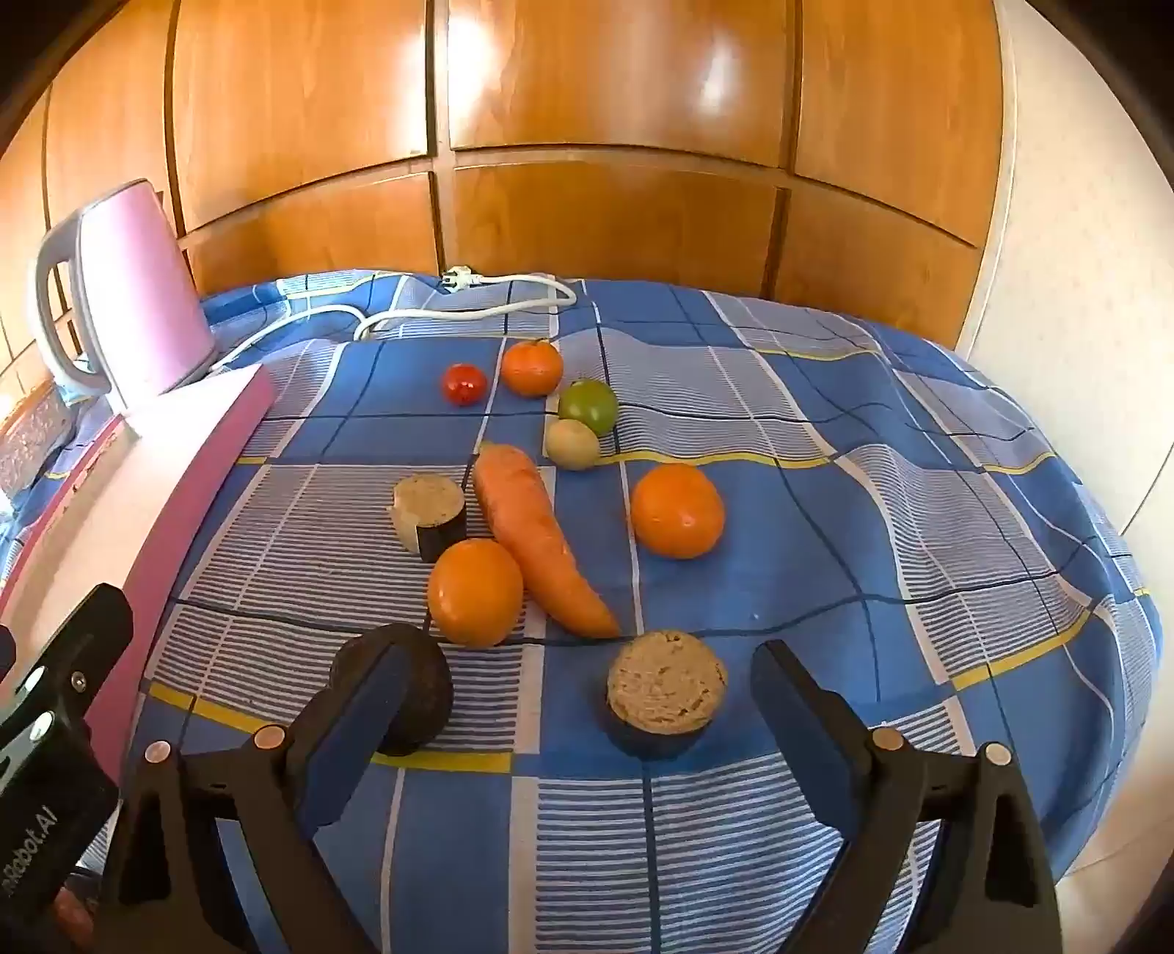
Q1. Is the red tomato at 462,382 farther from the camera than the carrot, or is it the other way around?
A1. The red tomato.

Q2. Before the grasp: does the pale yellow fruit at 572,445 fit within a 6.4 centimeters grip aperture?
A2. Yes.

Q3. How far is the green fruit at 588,402 from me, looking through this camera?
A3. 23.7 centimeters.

